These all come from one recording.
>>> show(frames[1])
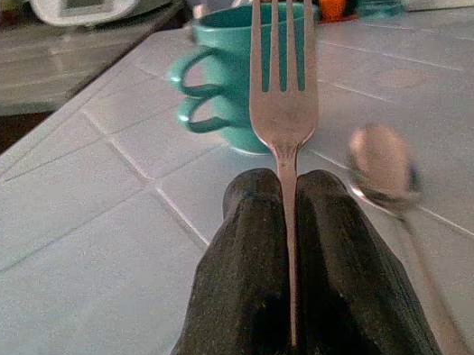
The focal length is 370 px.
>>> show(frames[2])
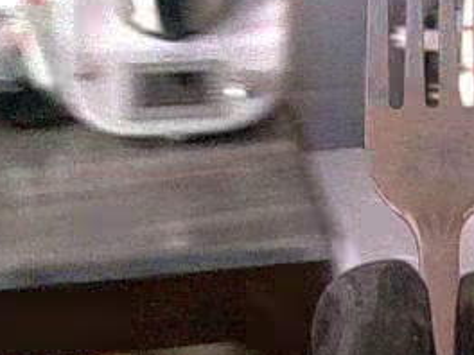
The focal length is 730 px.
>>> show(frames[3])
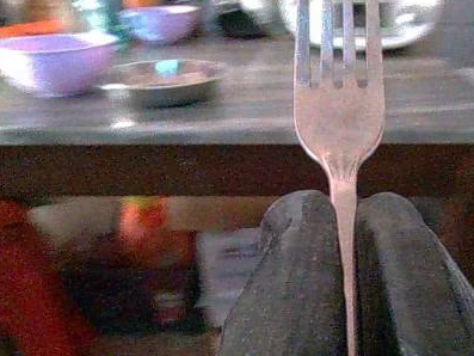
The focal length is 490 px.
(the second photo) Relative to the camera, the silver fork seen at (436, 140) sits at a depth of 11.6 cm.
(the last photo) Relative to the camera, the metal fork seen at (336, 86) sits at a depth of 12.1 cm.
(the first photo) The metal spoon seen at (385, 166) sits 20.5 cm from the camera.
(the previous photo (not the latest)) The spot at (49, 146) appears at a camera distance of 90.8 cm.
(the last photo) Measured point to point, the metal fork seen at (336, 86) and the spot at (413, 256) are 6.3 cm apart.
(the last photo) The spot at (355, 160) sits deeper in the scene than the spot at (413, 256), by 4.0 cm.
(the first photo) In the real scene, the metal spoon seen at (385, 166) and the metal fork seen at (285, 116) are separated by 11.1 cm, point to point.
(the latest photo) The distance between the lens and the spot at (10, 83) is 66.2 cm.
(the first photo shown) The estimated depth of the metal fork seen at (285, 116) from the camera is 11.9 cm.
